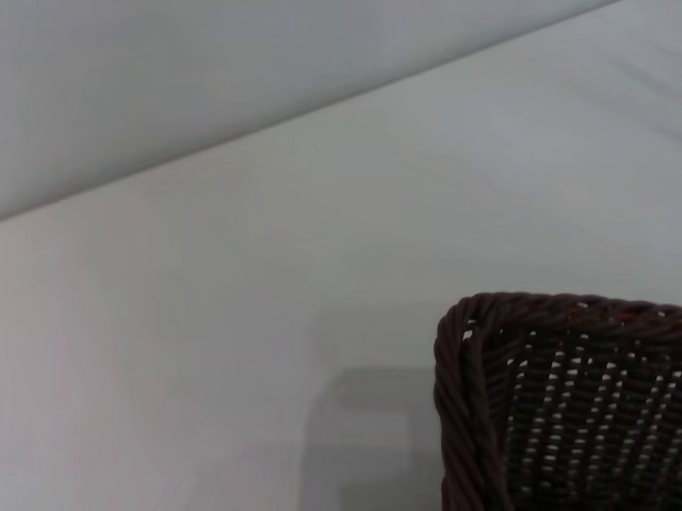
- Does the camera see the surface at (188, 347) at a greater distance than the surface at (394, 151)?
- No.
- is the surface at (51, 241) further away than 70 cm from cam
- No.
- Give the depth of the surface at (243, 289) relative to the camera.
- ~38.6 cm.
